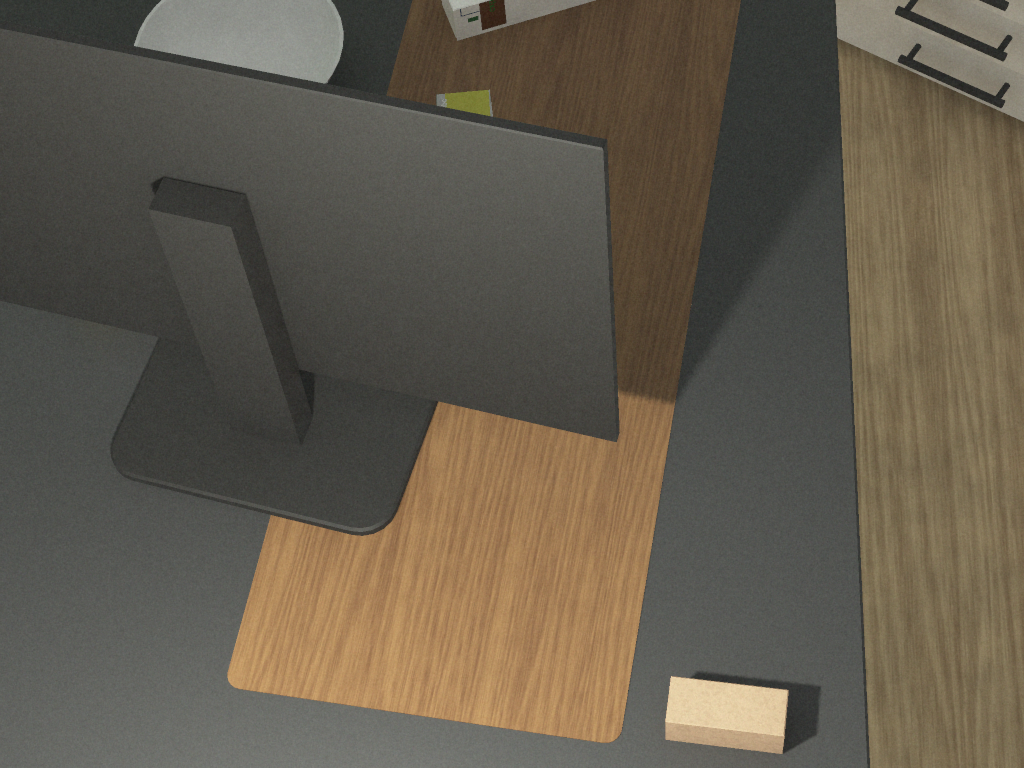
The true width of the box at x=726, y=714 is 4 cm.
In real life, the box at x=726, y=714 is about 8 cm long.
